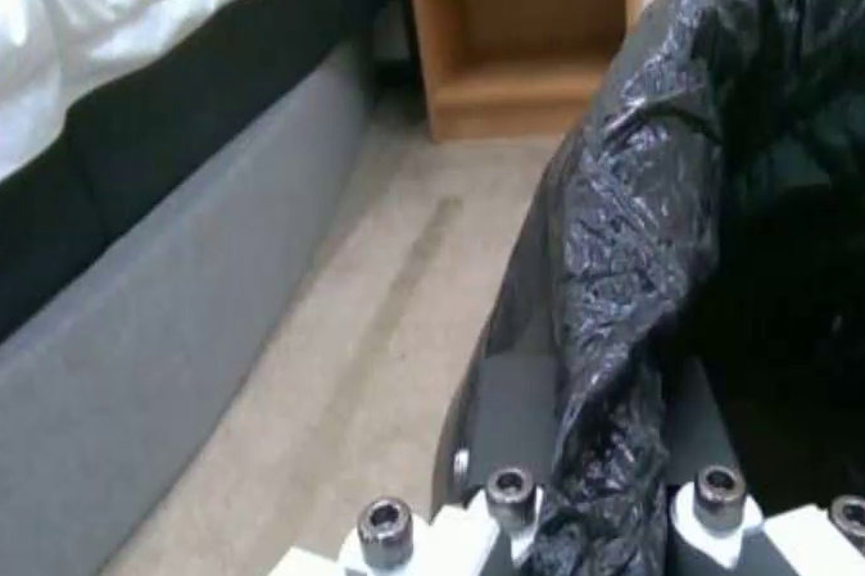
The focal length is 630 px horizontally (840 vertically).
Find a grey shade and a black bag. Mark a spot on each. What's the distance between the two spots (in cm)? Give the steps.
Grey shade: pixel (53, 448), depth: about 53.3 cm
Black bag: pixel (843, 182), depth: about 17.0 cm
Gap across the image: about 50.0 cm
Depth gap = 53.3 - 17.0 = 36.3 cm
Straight-line distance = sqrt(gap across the image^2 + depth gap^2) = sqrt(50.0^2 + 36.3^2) = 61.8 cm
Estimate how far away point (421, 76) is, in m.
1.499
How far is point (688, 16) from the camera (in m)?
0.127
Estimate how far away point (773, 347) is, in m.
0.199
